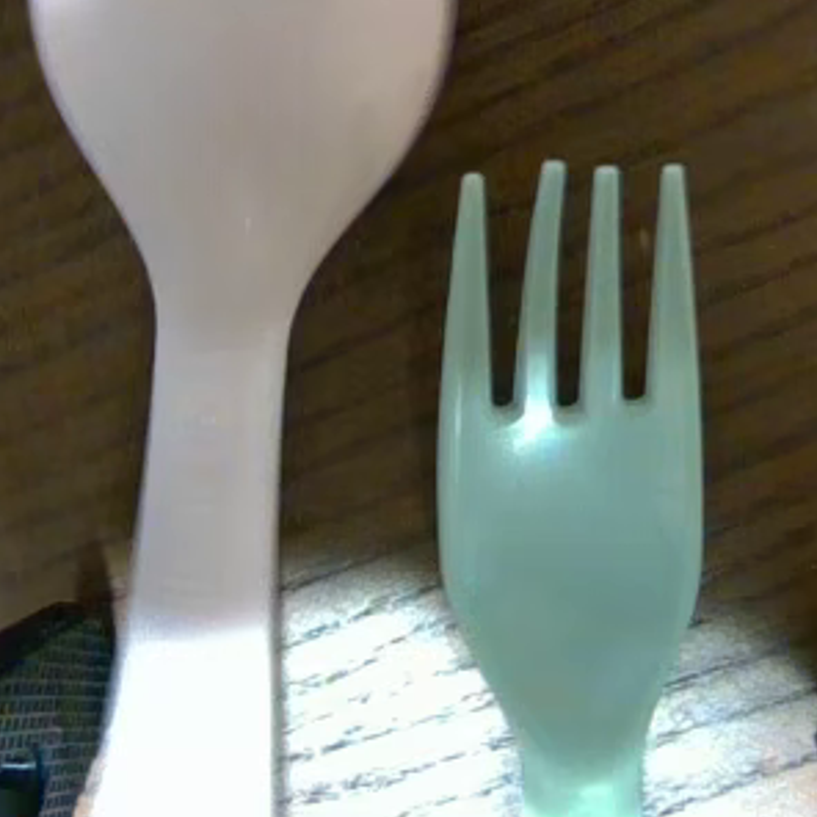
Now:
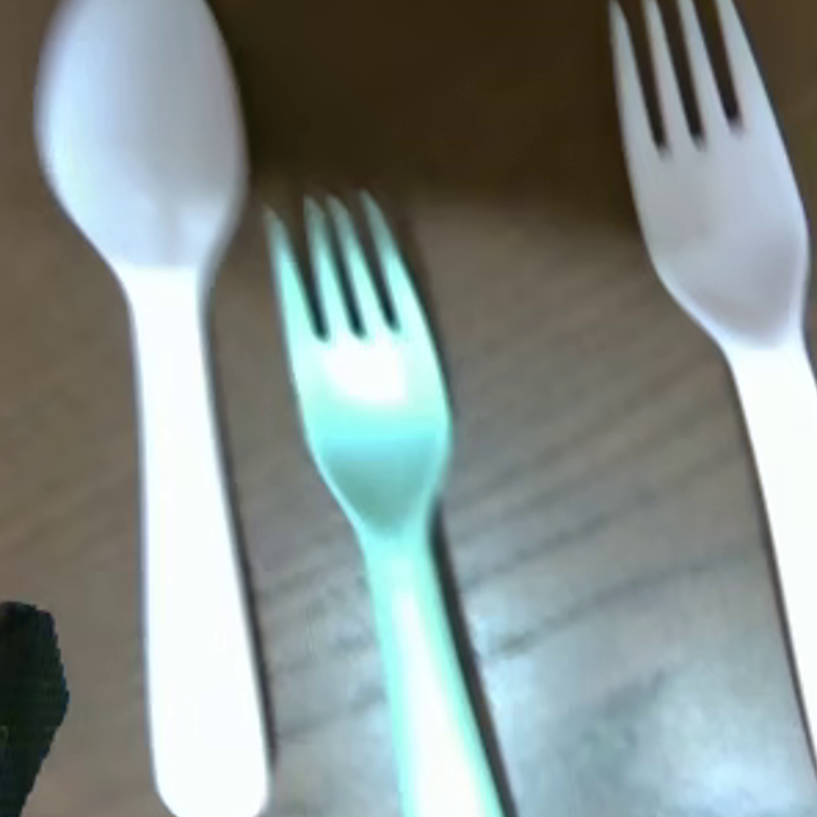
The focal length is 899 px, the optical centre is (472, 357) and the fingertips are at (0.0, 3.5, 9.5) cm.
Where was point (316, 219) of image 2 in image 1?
[554, 198]
